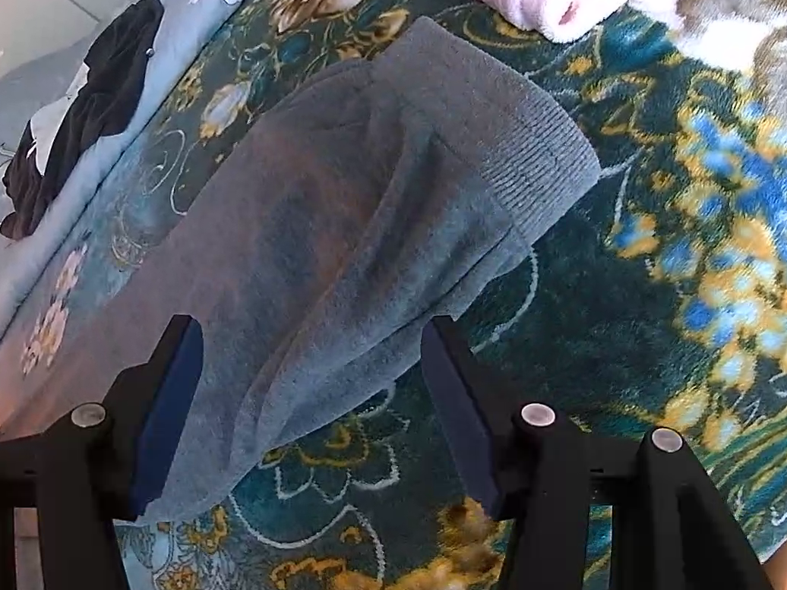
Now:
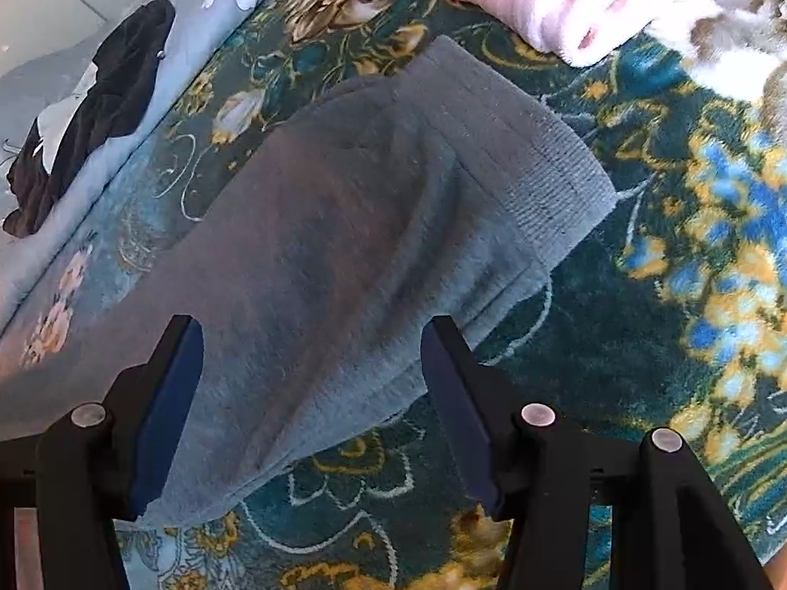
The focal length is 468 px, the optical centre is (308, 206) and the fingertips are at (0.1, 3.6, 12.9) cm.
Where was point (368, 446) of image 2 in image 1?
[352, 437]
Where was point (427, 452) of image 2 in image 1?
[411, 443]
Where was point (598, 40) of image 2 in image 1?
[581, 15]
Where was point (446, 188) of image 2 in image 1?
[421, 160]
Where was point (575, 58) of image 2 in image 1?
[557, 34]
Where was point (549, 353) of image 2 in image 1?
[535, 337]
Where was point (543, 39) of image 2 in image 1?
[524, 16]
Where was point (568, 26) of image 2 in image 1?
[549, 1]
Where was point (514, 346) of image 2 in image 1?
[499, 331]
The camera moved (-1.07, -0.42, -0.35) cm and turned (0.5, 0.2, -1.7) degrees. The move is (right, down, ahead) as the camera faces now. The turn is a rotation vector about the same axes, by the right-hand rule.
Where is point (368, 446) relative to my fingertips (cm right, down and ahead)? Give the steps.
In image 1: (352, 437)
Lens distortion: too large to triangulate
Depth by eye ≈ 18.1 cm
Right of the camera ≈ 2.5 cm
Down from the camera ≈ 10.3 cm
From the fingertips = (right, down, depth) − fingertips = (2.5, 10.3, 18.1) − (0.1, 3.6, 12.9) = (2.4, 6.7, 5.2) cm
Between the fingers? no
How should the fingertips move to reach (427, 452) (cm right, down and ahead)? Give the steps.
In image 1: (411, 443)
Lens distortion: too large to triangulate
Depth by eye ≈ 16.4 cm
Right of the camera ≈ 4.7 cm
Down from the camera ≈ 9.8 cm
From the fingertips = (right, down, depth) − fingertips = (4.7, 9.8, 16.4) − (0.1, 3.6, 12.9) = (4.6, 6.2, 3.5) cm
Between the fingers? no
